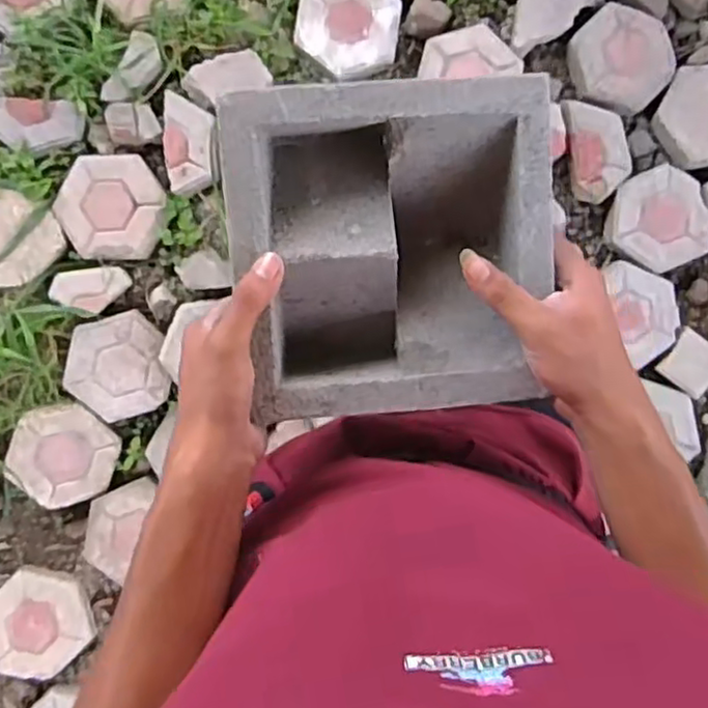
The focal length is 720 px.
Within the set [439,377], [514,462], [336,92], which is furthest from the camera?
[514,462]

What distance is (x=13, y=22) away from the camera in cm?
135.1

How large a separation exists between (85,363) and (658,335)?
1138 millimetres

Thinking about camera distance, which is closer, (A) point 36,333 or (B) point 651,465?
(B) point 651,465

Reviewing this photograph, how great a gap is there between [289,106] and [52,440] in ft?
3.965

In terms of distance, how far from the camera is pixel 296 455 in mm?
565

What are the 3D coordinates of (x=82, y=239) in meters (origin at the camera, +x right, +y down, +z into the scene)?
(-0.530, -0.227, 1.416)

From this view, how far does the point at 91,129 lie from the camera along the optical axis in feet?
4.665

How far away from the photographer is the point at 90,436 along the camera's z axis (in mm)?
1459

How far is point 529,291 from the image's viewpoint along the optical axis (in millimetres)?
448

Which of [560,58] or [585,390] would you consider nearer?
[585,390]

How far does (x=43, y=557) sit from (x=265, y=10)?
1192 mm

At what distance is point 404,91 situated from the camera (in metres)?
0.412

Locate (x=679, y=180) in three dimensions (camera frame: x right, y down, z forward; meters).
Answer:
(0.652, -0.348, 1.408)

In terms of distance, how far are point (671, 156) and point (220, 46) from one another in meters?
0.928

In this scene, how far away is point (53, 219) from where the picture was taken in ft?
4.627

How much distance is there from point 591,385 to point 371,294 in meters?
0.147

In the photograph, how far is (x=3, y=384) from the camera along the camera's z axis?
1.391m

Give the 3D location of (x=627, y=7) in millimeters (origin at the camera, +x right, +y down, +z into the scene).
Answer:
(542, -687, 1382)

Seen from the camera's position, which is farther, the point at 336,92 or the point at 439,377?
the point at 439,377

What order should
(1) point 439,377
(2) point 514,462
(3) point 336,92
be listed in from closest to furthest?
(3) point 336,92, (1) point 439,377, (2) point 514,462

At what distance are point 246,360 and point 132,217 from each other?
109.3cm

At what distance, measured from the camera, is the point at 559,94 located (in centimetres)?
144.8
